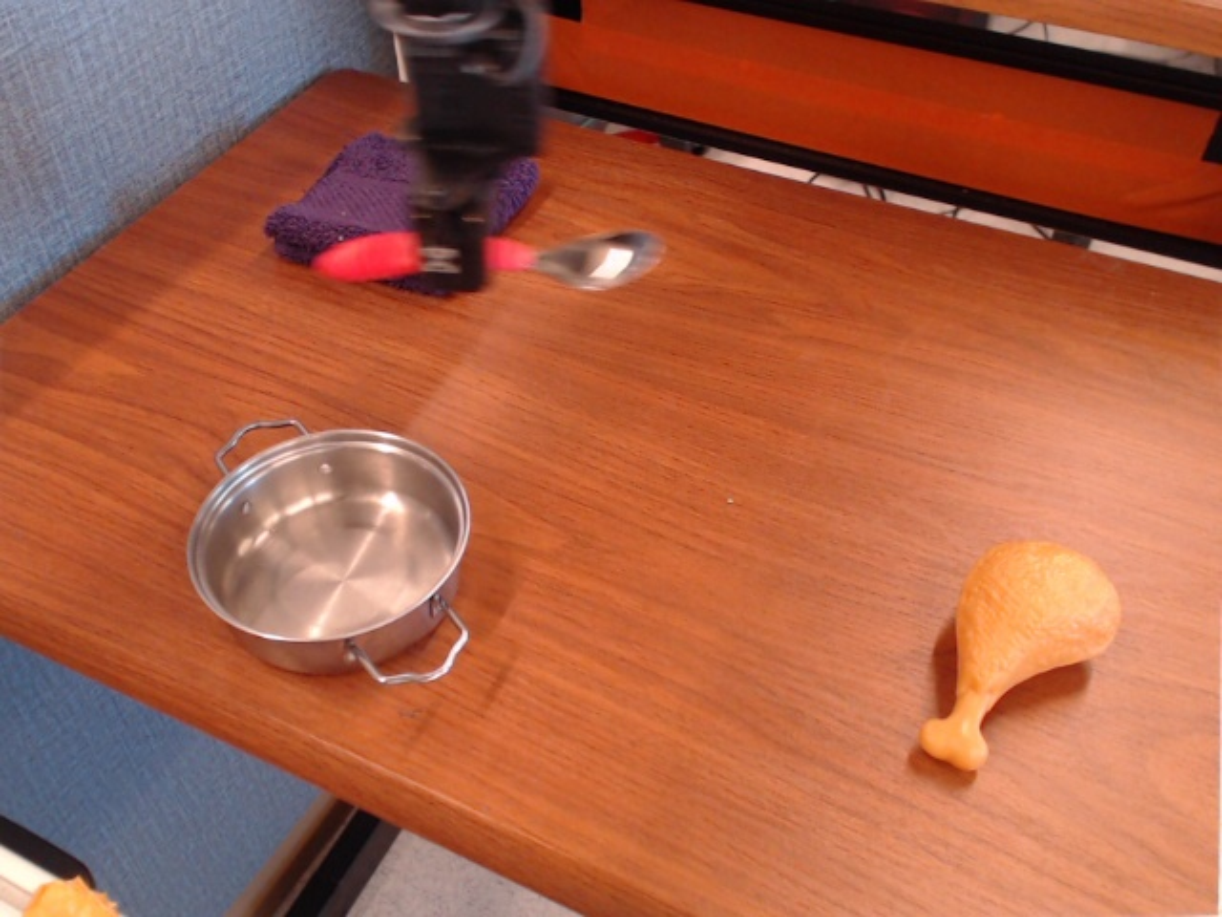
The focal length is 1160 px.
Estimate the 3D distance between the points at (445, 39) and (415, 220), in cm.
6.8
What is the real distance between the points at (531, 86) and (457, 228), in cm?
5.5
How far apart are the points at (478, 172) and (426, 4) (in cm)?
5.6
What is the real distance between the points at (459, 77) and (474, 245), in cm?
6.1
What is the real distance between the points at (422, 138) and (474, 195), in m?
0.03
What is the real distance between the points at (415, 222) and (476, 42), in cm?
6.9
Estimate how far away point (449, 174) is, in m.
0.40
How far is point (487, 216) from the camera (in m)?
0.42
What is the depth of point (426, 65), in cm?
39.0
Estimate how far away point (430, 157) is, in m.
0.41
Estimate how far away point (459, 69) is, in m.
0.39
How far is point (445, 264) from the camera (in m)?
0.41
